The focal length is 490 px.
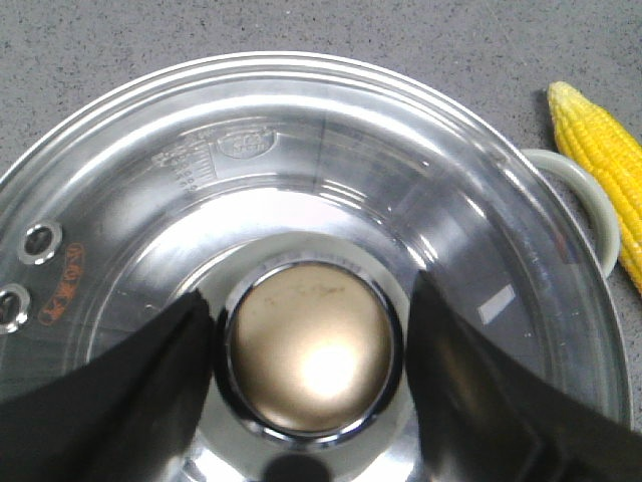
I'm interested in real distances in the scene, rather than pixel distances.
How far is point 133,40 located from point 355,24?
170 mm

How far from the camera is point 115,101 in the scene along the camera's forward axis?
0.19m

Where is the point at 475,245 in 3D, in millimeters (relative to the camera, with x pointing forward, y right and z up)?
(215, 67, -12)

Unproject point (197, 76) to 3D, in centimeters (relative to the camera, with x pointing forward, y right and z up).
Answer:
(20.1, -5.1, 5.8)

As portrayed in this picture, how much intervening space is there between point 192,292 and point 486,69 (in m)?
0.35

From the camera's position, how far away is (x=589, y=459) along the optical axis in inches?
2.42

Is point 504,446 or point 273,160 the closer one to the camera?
point 504,446

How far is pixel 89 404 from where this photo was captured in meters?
0.07

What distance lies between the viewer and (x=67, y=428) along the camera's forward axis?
0.209 ft

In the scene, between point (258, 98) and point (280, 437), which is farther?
point (258, 98)

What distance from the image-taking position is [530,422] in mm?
70

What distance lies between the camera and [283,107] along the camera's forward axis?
21.4 centimetres

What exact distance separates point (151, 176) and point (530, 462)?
178 millimetres

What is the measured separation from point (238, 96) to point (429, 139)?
0.274 ft

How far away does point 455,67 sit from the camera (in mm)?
390

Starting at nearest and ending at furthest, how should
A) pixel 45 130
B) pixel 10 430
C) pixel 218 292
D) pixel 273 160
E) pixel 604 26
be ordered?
pixel 10 430
pixel 218 292
pixel 273 160
pixel 45 130
pixel 604 26

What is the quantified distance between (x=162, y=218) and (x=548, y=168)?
0.574 ft

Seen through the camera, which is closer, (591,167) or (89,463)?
(89,463)

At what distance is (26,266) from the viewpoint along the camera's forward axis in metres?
0.18

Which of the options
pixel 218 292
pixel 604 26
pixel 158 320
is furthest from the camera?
pixel 604 26

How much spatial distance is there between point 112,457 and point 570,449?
0.203 ft

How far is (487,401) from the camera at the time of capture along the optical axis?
8.1 centimetres

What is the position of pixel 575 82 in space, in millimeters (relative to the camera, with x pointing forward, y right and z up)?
(397, 203, 109)
